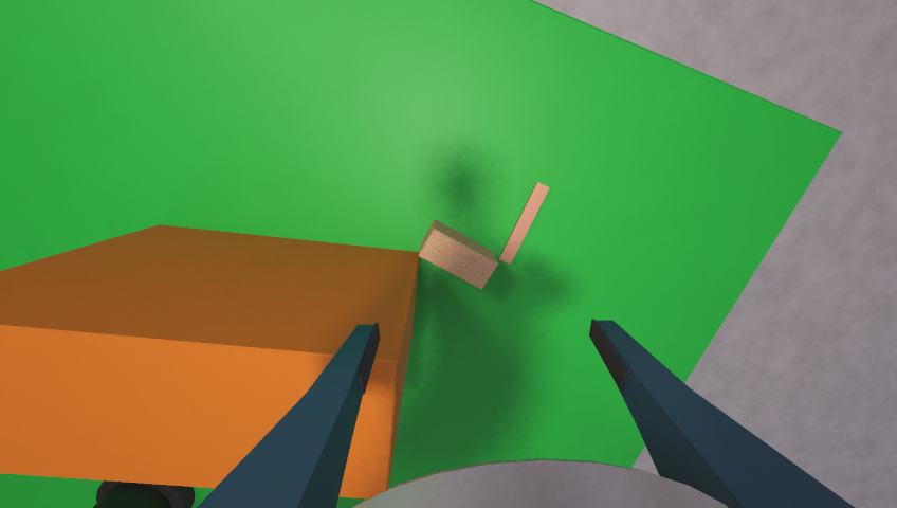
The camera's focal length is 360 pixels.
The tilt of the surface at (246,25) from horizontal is 0°.
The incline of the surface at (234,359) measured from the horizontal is 0°.
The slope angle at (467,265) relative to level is 0°.
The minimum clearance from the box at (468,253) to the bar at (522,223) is 0.3 inches.
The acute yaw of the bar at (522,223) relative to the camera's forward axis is 27°.
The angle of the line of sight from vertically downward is 17°.
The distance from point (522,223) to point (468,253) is 2.5 inches.
